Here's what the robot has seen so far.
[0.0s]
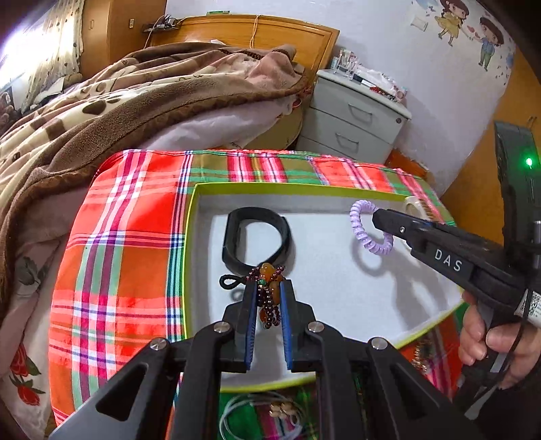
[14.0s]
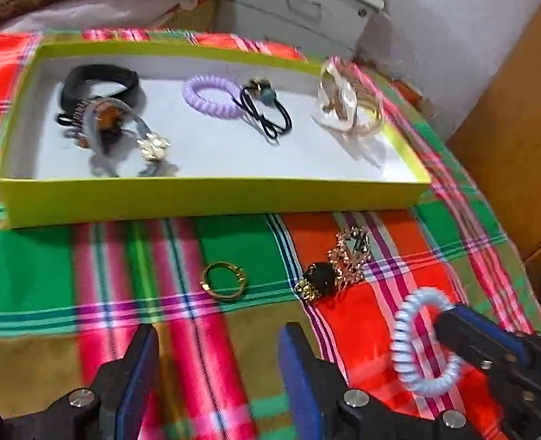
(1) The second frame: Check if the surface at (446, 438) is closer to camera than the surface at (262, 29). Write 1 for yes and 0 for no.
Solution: 1
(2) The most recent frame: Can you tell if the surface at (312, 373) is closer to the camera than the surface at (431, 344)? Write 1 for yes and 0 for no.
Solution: 1
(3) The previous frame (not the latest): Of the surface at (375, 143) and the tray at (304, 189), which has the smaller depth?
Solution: The tray at (304, 189)
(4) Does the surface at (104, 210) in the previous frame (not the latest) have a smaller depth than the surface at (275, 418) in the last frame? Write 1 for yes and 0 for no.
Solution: 0
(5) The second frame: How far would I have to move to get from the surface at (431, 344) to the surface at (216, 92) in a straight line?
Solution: 24.2 centimeters
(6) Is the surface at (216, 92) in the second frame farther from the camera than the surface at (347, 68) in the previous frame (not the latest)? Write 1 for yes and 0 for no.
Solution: 0
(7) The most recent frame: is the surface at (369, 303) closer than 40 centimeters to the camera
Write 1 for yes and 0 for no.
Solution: 1
